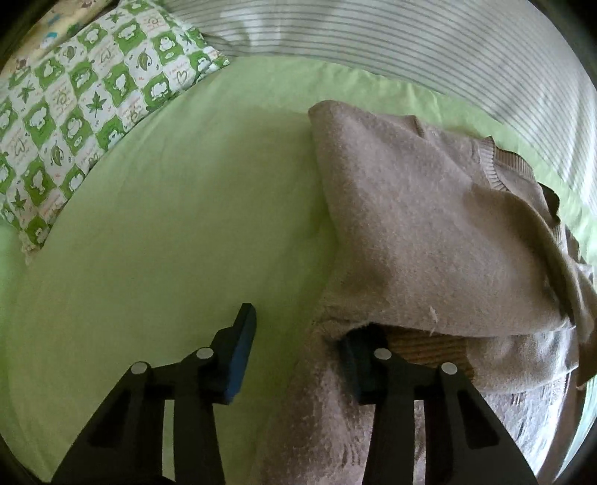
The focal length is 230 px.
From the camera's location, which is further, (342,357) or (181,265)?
(181,265)

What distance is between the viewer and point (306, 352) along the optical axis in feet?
0.319

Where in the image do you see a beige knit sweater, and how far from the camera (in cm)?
[428, 231], 11.8 cm

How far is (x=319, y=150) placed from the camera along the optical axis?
13.7cm

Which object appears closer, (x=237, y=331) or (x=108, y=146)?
(x=237, y=331)

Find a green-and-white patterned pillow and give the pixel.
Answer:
[74, 112]

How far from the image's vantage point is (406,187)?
5.00 inches

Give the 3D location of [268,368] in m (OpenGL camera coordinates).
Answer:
(-0.013, -0.063, -0.114)

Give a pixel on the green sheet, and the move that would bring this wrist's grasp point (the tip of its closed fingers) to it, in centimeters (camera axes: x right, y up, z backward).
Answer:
(168, 224), offset (-8.2, 5.3, -0.8)

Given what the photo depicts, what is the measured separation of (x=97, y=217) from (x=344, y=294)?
7.60 inches

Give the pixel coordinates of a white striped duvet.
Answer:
(411, 43)

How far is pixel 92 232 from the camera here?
135mm

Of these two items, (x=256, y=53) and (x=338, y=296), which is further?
(x=256, y=53)

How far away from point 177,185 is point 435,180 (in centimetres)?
18.3

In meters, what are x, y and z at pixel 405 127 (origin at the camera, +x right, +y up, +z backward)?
(0.094, 0.103, -0.155)

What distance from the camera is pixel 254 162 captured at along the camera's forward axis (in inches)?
6.17

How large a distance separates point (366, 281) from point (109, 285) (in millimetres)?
162

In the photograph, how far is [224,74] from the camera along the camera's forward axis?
194mm

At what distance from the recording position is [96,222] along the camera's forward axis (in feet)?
0.453

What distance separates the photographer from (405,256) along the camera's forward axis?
10.3 centimetres

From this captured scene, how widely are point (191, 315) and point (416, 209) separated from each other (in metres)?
0.143
